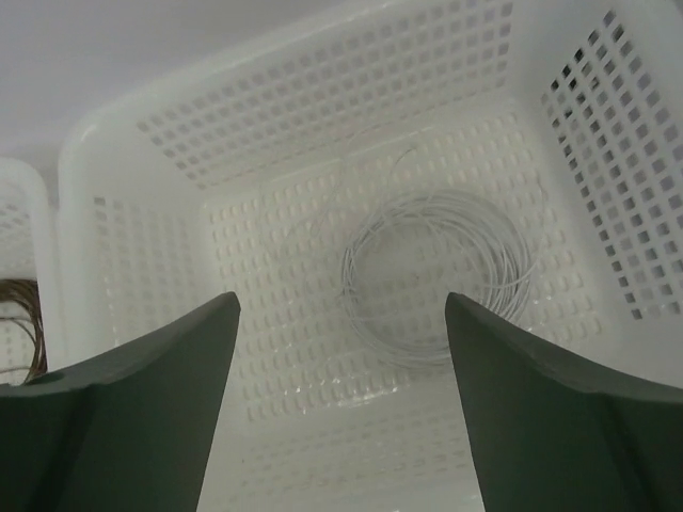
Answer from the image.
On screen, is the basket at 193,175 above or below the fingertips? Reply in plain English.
In the picture, the basket at 193,175 is above the fingertips.
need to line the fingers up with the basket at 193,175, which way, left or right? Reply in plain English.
To grasp the basket at 193,175, the jaws have to slide left.
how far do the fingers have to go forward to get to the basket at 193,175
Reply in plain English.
Along where the gripper points, the separation between its tips and the basket at 193,175 is 17.7 cm.
